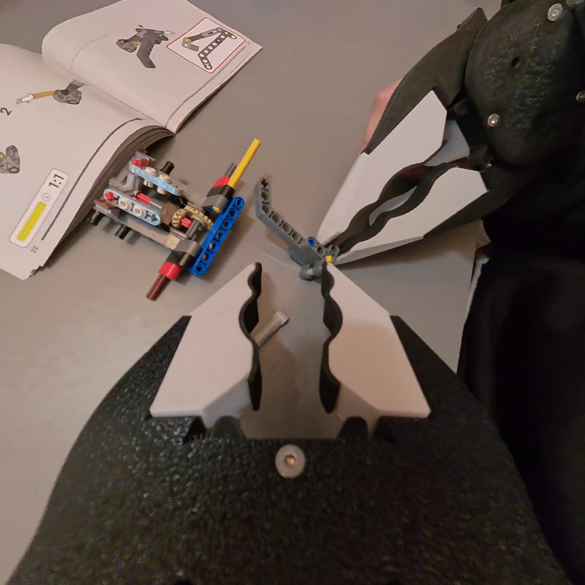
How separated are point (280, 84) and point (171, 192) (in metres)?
0.164

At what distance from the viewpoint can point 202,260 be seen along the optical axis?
14.2 cm

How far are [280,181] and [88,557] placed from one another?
20.2 cm

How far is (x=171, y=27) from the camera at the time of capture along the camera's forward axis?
0.685ft

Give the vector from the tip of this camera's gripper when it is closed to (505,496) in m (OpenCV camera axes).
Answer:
(0.042, 0.055, -0.104)

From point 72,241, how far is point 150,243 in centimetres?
4.1

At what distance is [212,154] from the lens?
0.605 feet

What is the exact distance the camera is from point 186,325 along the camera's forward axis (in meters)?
0.090

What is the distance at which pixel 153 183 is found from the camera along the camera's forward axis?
14.2 centimetres

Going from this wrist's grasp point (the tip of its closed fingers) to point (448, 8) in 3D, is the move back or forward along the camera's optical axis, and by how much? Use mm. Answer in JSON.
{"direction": "forward", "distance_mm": 189}

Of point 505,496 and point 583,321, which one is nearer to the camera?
point 505,496

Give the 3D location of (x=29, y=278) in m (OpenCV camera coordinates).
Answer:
(-0.144, -0.008, 0.134)

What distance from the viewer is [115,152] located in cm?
14.3

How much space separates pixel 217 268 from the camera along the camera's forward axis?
0.161 metres

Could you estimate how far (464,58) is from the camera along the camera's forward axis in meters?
0.119

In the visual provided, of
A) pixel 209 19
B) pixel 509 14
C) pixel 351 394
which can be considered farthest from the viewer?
pixel 209 19

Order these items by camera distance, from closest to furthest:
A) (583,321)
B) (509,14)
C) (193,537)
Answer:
(193,537) < (509,14) < (583,321)

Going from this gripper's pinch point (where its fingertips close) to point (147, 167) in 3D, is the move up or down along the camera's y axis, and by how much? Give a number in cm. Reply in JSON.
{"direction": "up", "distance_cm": 5.7}

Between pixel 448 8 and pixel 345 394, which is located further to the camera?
pixel 448 8

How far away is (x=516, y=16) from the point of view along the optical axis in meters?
0.110

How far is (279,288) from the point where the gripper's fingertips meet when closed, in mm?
21

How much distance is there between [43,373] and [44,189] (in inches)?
3.94

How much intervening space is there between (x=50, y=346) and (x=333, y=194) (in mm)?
206

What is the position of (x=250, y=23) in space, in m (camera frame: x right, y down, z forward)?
(-0.040, -0.259, 0.236)

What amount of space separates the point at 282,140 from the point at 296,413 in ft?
0.681

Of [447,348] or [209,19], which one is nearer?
[447,348]

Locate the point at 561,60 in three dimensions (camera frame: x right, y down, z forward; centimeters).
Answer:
(12.6, -10.9, 11.5)
